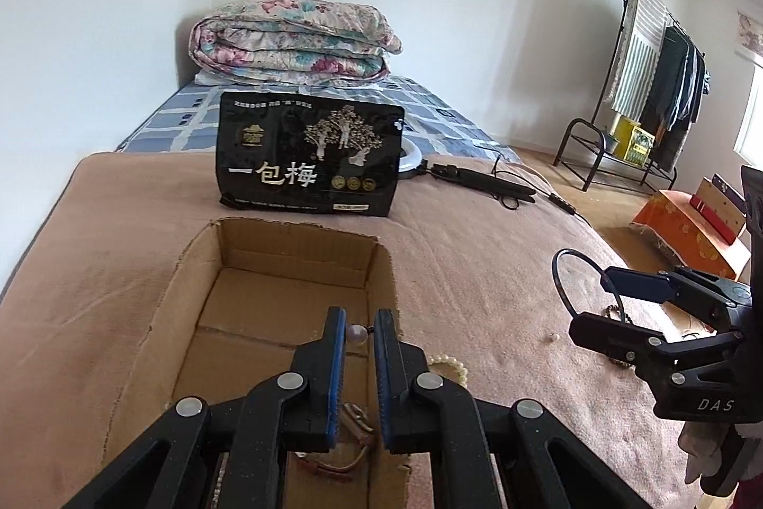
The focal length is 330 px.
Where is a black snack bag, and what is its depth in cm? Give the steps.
Pixel: (289, 152)
Opposite edges: (305, 212), (312, 96)
Apparent span = sqrt((312 - 305)^2 + (212 - 96)^2) = 116 px
Physical span ≈ 14.8 cm
Depth = focal length * physical span / apparent span = 330 * 14.8 / 116 = 42.1 cm
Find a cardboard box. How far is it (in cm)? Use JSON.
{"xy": [251, 291], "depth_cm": 30.0}
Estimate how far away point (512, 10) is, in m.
1.382
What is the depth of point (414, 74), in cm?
157.9
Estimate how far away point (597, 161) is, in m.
1.512
